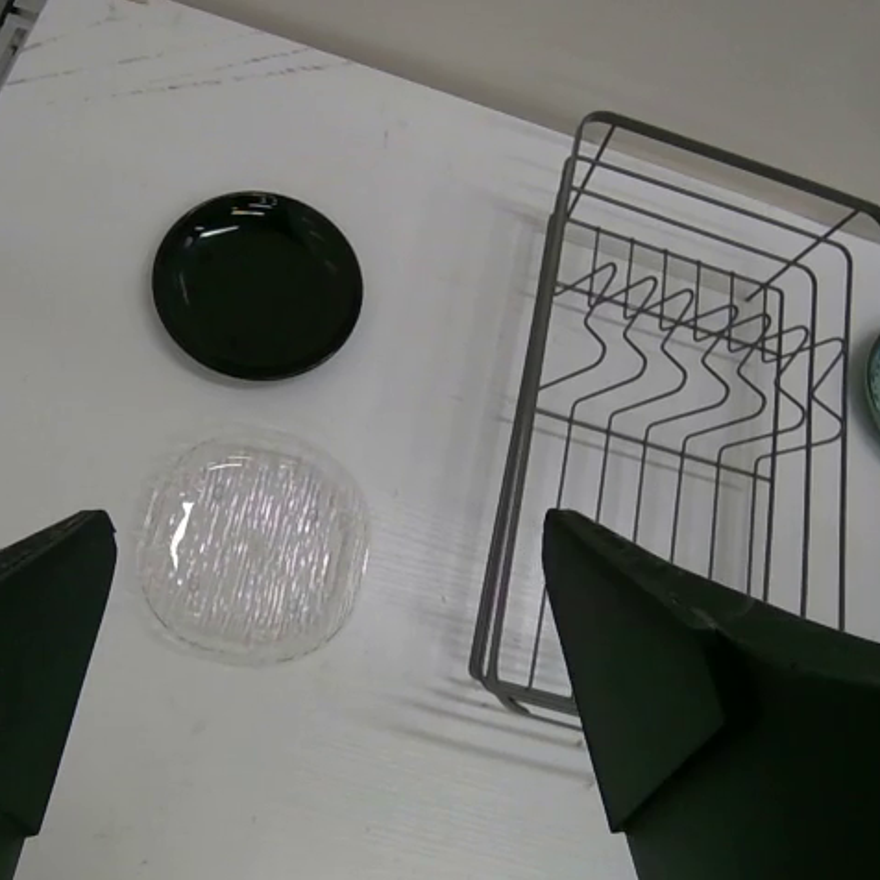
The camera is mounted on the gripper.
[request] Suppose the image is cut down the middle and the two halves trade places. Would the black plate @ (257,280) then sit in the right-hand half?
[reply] Yes.
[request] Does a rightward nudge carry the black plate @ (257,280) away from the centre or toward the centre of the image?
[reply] Toward the centre.
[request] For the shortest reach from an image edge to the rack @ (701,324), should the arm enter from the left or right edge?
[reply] Right.
